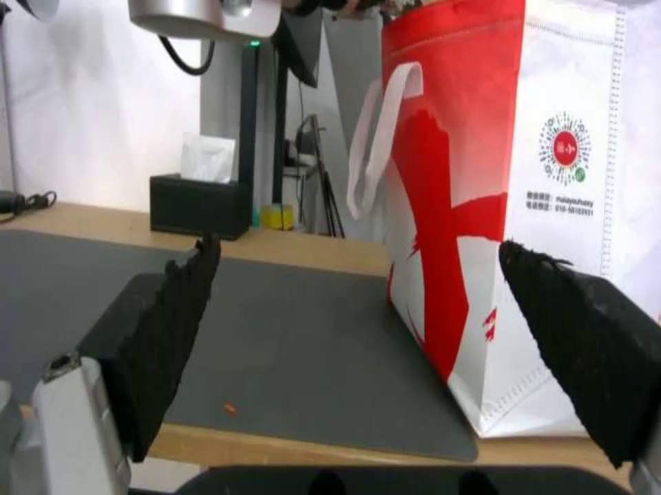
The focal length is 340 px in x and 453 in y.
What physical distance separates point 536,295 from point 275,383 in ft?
0.898

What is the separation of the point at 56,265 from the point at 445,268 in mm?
586

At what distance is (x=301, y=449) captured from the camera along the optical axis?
263 mm

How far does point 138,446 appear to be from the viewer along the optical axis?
74mm

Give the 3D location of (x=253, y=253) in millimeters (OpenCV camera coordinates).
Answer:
(-167, 15, 714)

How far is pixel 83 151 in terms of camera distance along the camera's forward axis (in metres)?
0.910

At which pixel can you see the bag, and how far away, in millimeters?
[550,206], 267 millimeters

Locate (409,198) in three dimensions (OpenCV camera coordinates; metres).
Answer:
(0.081, -0.036, 0.347)

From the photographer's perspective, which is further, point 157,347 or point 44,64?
point 44,64

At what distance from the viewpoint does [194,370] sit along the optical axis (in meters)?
0.333

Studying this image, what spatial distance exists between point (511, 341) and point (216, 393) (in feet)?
0.859

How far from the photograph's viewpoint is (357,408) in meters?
0.308

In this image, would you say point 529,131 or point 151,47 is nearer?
point 529,131

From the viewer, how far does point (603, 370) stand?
7.9cm

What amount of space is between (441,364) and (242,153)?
845 mm

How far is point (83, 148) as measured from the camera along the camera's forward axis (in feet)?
2.982

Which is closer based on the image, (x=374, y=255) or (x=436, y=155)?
(x=436, y=155)

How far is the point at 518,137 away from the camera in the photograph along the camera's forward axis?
0.264m
